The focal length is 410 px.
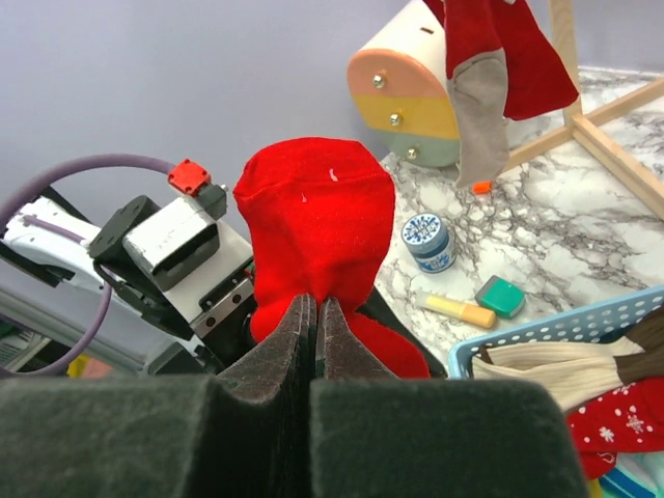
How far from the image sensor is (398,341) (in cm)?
15.9

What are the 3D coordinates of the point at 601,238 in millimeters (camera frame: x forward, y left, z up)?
(524, -346, 18)

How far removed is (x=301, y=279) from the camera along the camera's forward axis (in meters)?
0.146

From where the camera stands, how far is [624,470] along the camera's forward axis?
1.157ft

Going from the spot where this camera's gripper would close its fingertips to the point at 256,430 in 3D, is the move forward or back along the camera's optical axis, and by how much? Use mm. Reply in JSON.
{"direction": "back", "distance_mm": 102}

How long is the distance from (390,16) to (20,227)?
2.351 ft

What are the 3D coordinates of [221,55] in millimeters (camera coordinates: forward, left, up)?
(686, 193, 334)

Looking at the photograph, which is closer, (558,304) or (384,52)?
(558,304)

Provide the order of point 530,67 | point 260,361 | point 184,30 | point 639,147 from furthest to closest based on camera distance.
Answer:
1. point 184,30
2. point 639,147
3. point 530,67
4. point 260,361

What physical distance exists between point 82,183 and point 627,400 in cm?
80.0

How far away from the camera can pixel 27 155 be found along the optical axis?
62.8 cm

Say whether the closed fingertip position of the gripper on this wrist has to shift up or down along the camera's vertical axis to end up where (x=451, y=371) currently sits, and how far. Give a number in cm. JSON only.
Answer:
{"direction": "down", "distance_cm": 10.7}

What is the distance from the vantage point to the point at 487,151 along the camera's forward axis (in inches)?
16.52

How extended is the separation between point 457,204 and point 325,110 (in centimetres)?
33.1

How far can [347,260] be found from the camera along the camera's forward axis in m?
0.139

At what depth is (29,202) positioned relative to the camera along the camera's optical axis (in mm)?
443

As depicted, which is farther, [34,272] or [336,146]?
[34,272]

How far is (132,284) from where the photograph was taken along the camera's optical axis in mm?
285

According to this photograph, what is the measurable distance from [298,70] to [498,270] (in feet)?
1.661

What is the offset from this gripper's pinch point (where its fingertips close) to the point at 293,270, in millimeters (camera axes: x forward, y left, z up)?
(1, 10, 13)

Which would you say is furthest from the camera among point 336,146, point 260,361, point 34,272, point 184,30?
point 184,30

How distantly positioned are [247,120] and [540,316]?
58.7 centimetres

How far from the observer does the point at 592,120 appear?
628 mm

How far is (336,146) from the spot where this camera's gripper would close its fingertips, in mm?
61

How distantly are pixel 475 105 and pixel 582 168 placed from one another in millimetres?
325

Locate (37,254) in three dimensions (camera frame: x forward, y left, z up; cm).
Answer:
(43.3, 32.0, -0.3)
